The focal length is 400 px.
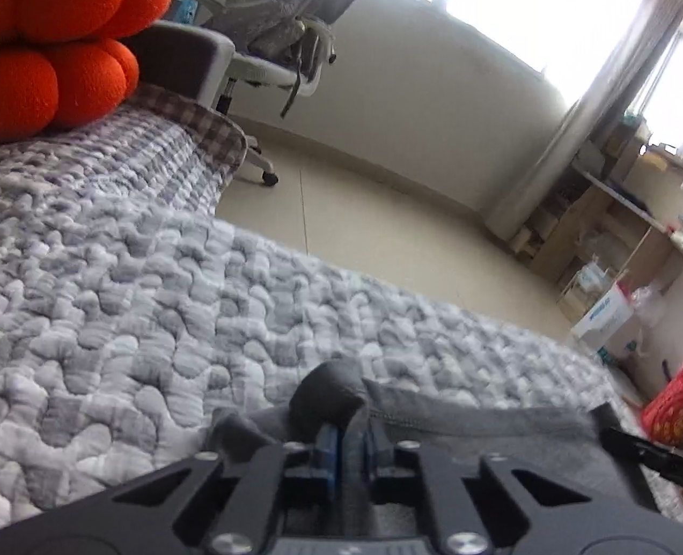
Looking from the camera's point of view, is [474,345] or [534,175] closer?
[474,345]

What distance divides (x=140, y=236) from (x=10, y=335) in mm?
107

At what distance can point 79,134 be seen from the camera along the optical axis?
36.9 cm

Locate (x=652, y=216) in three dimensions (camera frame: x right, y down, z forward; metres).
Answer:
(1.715, -0.412, 1.733)

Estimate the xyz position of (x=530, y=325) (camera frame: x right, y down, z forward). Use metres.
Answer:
(0.811, 0.189, 1.580)

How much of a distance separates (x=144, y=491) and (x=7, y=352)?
0.116 metres

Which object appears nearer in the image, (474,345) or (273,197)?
(474,345)

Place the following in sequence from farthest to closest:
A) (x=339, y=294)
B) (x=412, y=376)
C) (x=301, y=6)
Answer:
(x=301, y=6) → (x=339, y=294) → (x=412, y=376)

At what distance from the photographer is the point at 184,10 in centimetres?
130.6

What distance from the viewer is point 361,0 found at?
1.765 metres

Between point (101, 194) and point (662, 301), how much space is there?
225.5 centimetres

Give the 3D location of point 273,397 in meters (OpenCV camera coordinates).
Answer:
(-0.032, 0.055, 0.179)

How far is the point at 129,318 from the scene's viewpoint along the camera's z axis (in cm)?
17.2

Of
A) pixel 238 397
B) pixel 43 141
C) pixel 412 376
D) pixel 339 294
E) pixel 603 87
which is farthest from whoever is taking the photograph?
pixel 603 87

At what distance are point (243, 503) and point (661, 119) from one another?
3049 mm

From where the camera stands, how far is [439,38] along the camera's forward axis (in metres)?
1.898

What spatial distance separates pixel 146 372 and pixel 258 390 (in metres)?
0.053

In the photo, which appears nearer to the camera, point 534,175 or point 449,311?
point 449,311

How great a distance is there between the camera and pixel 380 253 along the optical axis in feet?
4.792

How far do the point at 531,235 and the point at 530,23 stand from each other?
134.5 cm

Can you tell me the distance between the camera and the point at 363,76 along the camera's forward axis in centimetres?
199.1

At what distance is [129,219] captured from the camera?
0.235m

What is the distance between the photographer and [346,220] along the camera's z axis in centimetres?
158.8
